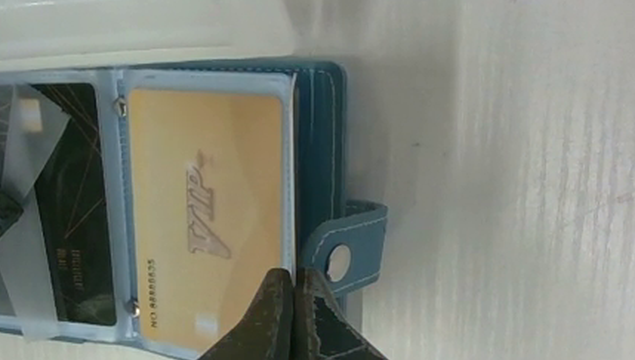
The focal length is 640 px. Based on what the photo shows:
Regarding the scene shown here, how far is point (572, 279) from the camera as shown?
0.627ft

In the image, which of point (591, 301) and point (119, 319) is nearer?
point (591, 301)

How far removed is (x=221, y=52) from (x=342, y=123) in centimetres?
4.3

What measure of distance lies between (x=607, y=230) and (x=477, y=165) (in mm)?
41

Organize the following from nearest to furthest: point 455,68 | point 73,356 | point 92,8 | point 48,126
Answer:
point 92,8 → point 455,68 → point 48,126 → point 73,356

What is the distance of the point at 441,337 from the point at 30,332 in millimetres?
153

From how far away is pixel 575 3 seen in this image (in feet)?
0.584

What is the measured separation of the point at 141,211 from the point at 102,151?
0.94 inches

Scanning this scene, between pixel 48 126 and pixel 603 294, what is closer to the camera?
pixel 603 294

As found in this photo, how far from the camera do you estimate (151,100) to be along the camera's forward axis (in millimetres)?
199

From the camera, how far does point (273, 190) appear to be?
189mm

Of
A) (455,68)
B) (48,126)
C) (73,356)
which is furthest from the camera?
(73,356)

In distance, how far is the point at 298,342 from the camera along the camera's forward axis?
3.83 inches

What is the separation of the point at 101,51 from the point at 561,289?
0.498ft

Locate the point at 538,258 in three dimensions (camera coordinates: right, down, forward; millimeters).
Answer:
(66, 24, 192)

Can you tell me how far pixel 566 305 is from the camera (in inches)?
7.59

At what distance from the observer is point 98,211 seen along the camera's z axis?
217mm

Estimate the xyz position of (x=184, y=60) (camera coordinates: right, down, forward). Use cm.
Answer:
(-3.7, -3.3, 18.0)

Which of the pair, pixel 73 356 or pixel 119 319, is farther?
pixel 73 356

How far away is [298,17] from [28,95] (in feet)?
0.320

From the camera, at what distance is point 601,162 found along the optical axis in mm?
183

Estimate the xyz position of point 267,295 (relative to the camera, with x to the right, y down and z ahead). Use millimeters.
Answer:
(-10, 22, 121)

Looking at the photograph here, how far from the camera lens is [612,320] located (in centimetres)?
19.0
